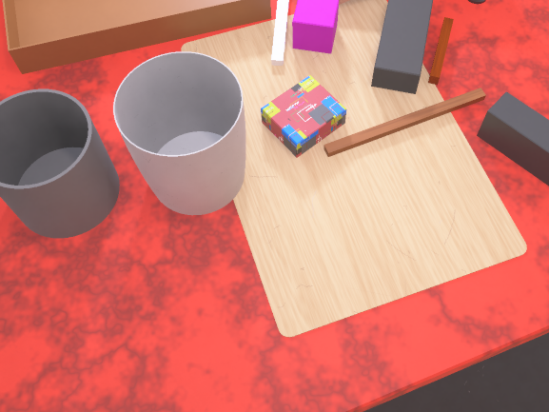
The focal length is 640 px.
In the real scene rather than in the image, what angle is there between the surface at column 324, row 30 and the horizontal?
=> Around 88°.
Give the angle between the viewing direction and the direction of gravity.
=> Around 27°.
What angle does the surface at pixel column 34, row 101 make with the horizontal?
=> Around 90°.
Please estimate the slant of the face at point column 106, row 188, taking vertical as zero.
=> Around 0°.
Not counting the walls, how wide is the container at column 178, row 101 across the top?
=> Around 10 cm.
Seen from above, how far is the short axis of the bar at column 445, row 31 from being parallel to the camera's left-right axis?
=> Around 21°.
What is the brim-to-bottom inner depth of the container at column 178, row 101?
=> Around 11 cm.
